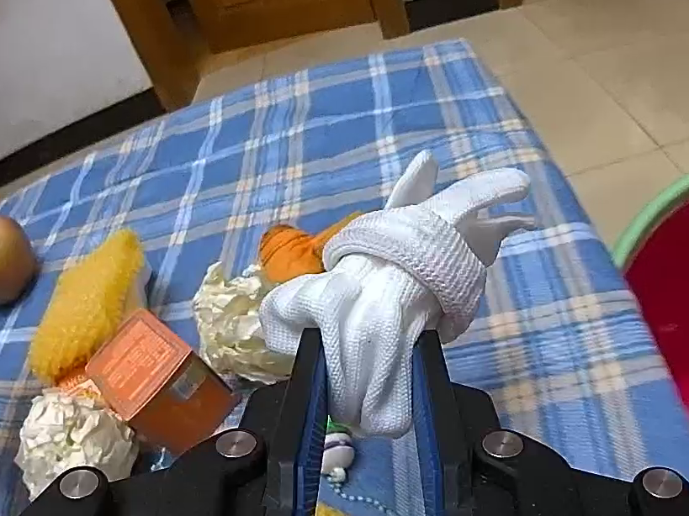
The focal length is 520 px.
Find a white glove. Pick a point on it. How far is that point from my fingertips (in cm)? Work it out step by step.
Where the fingertips would meet: pixel (379, 353), depth ≈ 12.9 cm
White glove: pixel (407, 271), depth ≈ 11.2 cm
Ahead = object depth − fingertip depth = 11.2 − 12.9 = -1.7 cm
Right of the fingertips ≈ 0.6 cm
Down from the fingertips ≈ -2.3 cm
Straight-line distance = √(ahead² + right² + down²) = √((-1.7)² + 0.6² + (-2.3)²) = 2.9 cm
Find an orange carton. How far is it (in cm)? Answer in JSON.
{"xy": [150, 376], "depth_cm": 19.8}
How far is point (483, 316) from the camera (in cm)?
23.3
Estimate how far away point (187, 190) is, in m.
0.38
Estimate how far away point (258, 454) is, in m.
0.07
